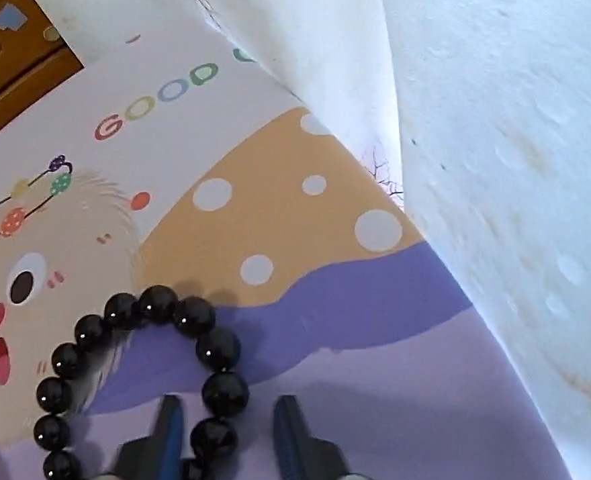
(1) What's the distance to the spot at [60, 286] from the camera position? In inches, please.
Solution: It's roughly 6.6 in from the lens.
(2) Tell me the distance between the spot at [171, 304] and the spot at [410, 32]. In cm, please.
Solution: It comes to 11.7 cm.
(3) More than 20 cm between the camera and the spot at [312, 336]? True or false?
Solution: False
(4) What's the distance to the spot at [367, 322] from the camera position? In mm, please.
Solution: Approximately 137 mm.
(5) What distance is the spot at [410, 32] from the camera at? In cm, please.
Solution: Maybe 7.5 cm.
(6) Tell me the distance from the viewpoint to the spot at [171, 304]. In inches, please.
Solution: 5.6 in from the camera.
